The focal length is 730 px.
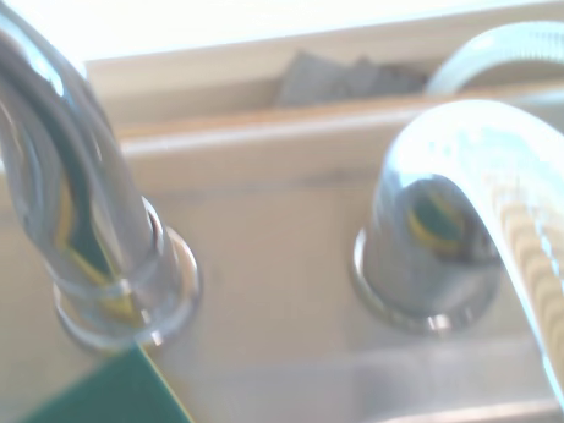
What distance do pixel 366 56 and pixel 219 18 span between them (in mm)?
85

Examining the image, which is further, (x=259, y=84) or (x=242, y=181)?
(x=259, y=84)

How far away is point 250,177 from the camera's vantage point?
0.896ft

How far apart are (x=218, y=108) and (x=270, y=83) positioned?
35 mm

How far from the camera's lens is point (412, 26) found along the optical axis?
392 mm

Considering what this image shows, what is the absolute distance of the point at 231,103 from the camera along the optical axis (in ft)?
1.39

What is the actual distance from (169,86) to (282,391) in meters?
0.21

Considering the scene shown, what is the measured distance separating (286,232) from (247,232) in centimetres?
1.4

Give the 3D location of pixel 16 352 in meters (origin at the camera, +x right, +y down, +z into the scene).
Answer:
(-0.091, 0.048, 0.252)

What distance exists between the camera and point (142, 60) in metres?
0.38

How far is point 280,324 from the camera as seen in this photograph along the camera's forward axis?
0.25m

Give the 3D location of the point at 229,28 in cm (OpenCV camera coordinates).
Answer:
(-2.8, -9.7, 38.5)

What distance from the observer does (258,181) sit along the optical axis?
0.895 feet

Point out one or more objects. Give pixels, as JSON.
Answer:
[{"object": "faucet", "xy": [63, 181]}]

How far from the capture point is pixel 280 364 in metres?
0.25

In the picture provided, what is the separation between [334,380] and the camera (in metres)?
0.25

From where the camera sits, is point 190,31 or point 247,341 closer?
point 247,341

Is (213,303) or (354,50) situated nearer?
(213,303)
